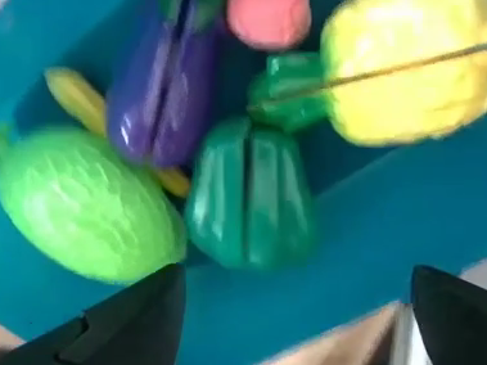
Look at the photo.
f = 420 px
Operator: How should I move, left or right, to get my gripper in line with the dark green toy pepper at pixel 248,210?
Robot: left
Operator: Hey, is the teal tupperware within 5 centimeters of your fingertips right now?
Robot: no
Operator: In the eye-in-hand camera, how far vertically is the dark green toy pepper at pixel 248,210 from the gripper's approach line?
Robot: up 0.5 centimeters
